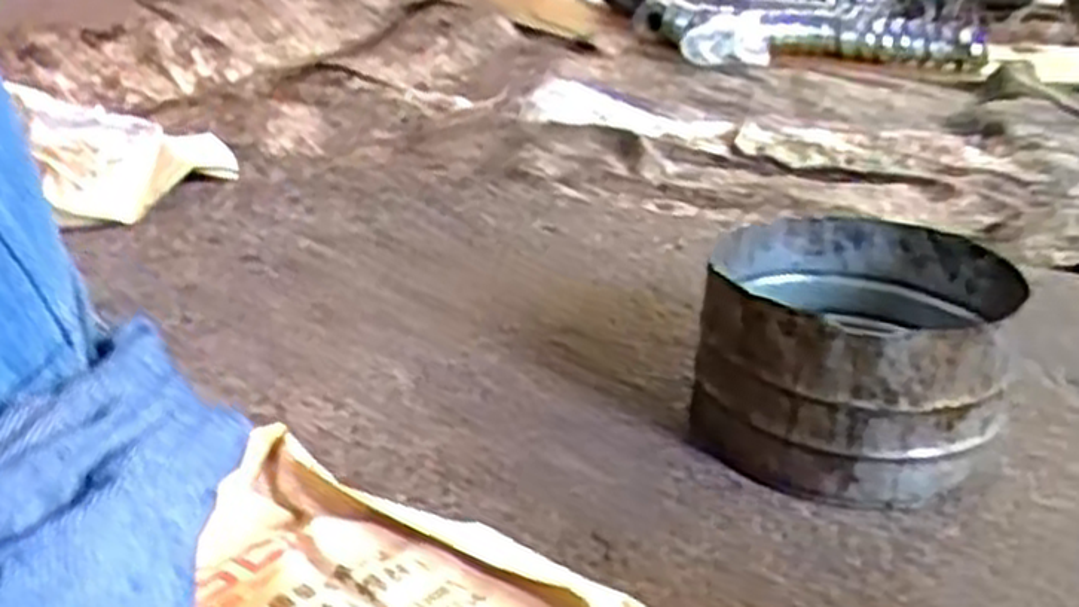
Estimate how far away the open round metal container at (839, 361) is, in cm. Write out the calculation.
Edges: (695, 361), (1008, 361)
Real size ≈ 25.5 cm
Apparent size = 1008 − 695 = 313 px
Focal length ≈ 1120 px
Depth = focal length × real size / apparent size = 1120 × 25.5 / 313 = 91.2 cm
